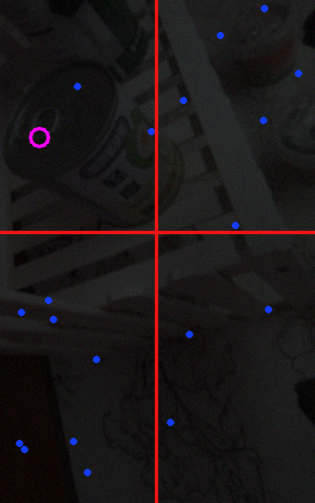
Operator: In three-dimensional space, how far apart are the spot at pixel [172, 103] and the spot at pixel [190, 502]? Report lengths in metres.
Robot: about 0.316 m
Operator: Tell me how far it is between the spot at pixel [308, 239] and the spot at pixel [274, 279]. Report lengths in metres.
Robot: about 0.134 m
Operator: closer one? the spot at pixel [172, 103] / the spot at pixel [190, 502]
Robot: the spot at pixel [172, 103]
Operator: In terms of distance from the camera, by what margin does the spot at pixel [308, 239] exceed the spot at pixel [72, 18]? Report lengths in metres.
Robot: about 0.102 m
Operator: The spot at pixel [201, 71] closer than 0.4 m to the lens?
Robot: yes
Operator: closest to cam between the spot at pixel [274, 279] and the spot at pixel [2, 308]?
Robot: the spot at pixel [2, 308]
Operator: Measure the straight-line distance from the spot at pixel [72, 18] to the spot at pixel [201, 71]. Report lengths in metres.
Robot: about 0.091 m
